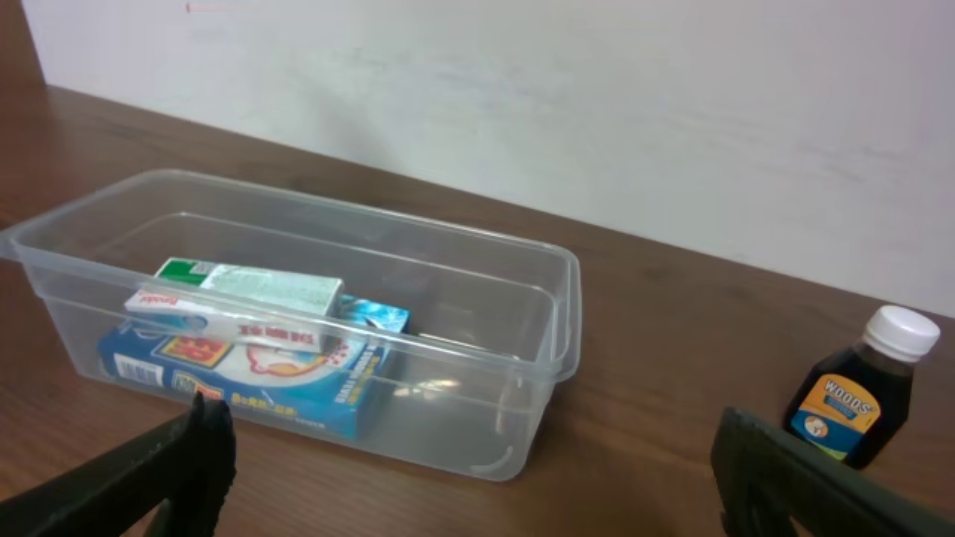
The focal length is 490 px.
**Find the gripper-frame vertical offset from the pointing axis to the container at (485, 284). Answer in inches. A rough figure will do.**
down 3

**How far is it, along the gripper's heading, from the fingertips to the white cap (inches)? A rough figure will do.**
6

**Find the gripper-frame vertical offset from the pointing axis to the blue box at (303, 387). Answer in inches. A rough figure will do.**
down 4

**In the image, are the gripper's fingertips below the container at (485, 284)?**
yes

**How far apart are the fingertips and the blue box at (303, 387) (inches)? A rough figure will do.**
8

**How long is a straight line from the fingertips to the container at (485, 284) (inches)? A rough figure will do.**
10

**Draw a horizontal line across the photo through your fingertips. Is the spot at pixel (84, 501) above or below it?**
below

